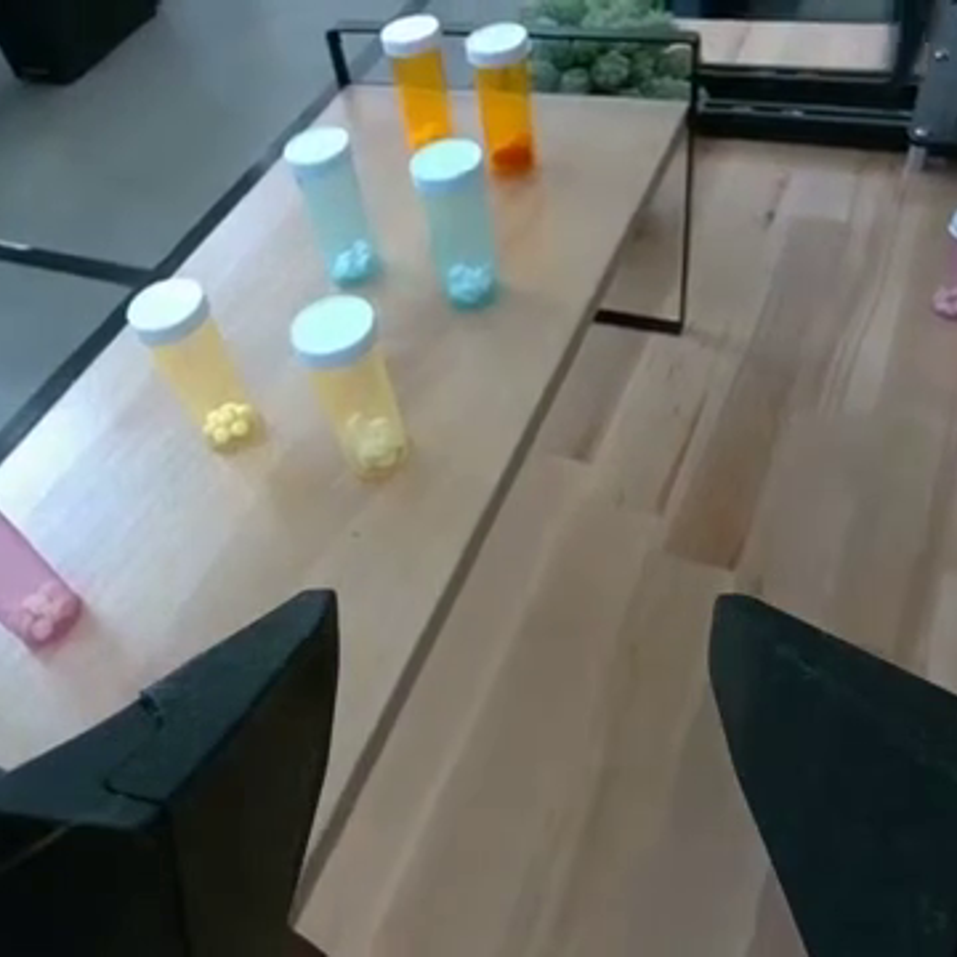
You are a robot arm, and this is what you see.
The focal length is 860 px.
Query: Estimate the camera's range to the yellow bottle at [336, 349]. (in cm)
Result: 25.6
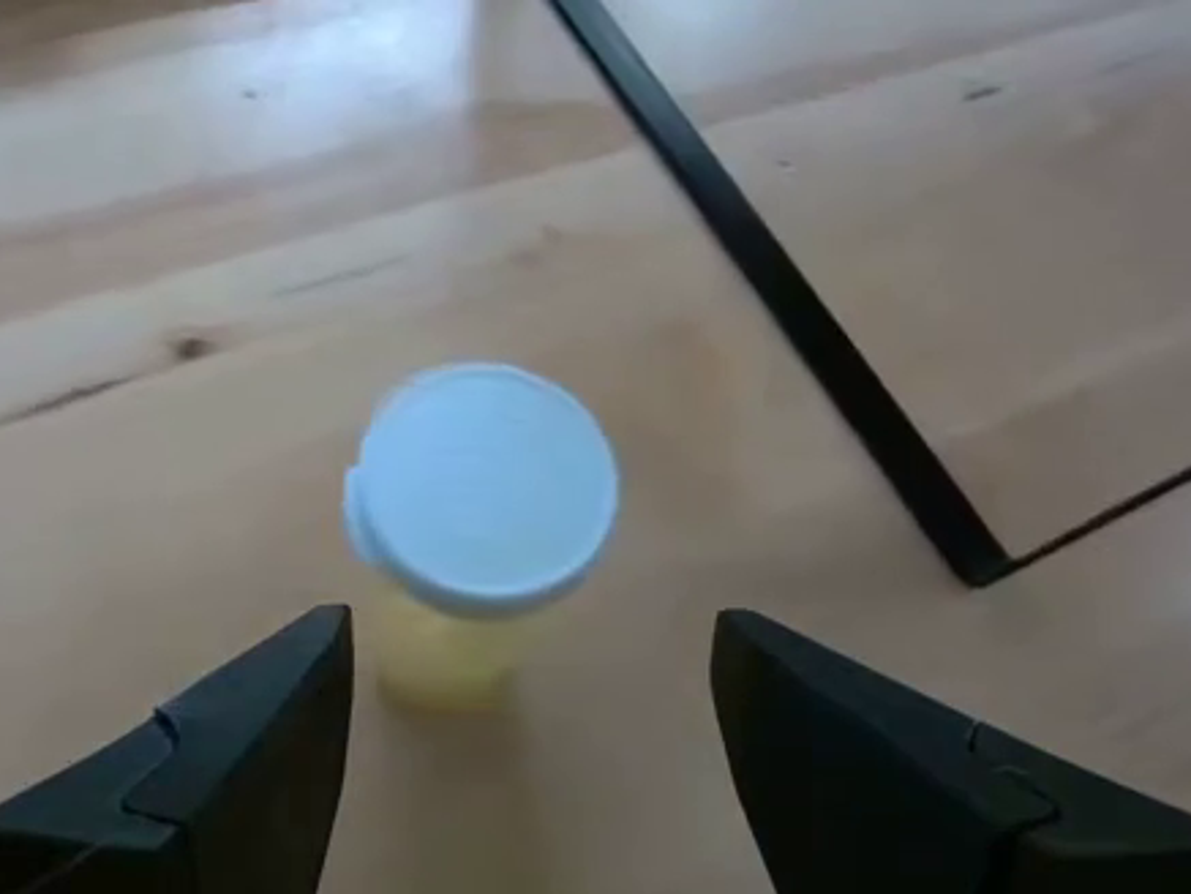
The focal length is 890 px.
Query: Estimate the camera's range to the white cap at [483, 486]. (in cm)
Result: 9.0
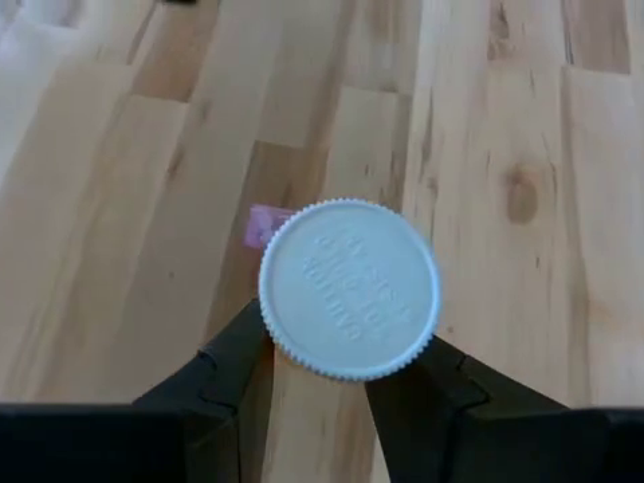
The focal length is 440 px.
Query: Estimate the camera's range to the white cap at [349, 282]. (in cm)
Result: 6.7
